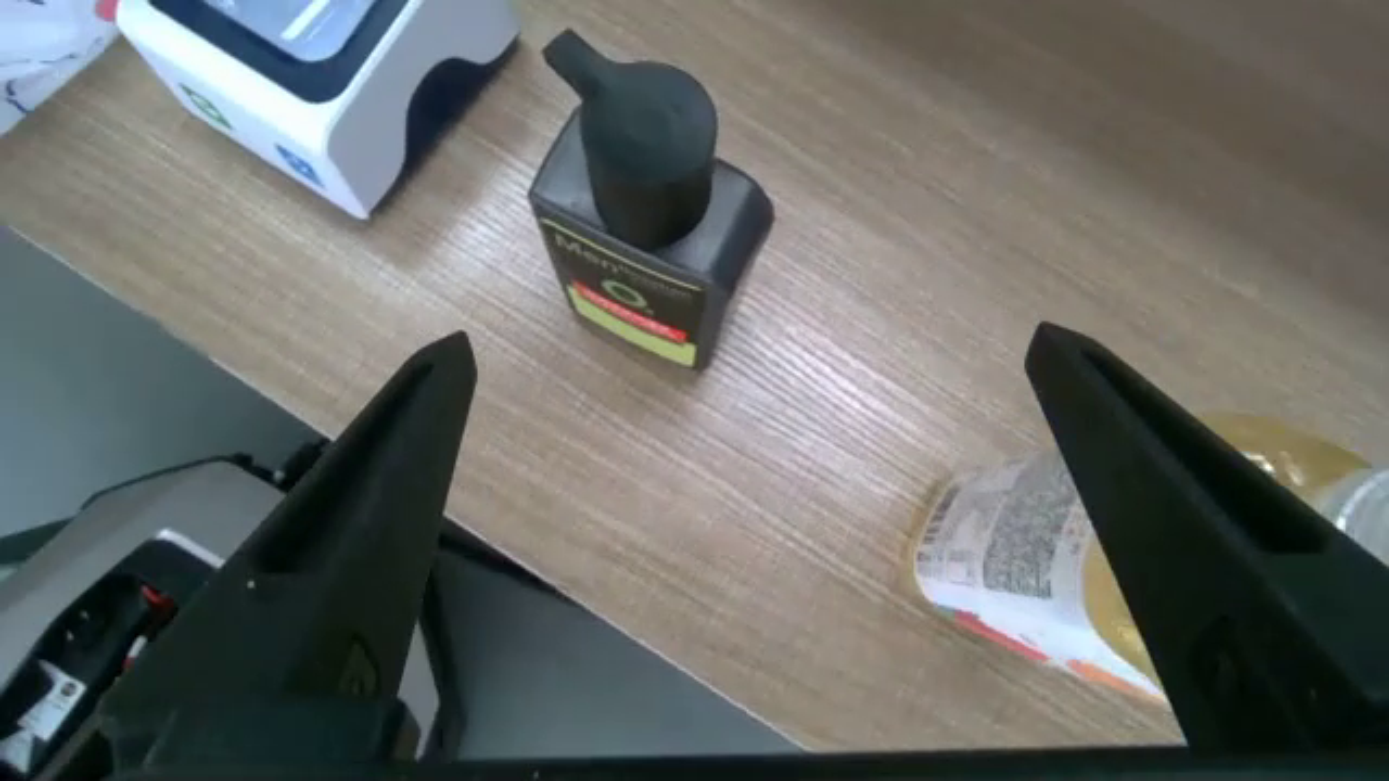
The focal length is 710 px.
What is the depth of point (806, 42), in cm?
31.5
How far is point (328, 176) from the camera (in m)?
0.262
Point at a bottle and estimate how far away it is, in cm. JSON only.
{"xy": [654, 215], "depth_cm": 17.2}
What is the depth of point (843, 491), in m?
0.280
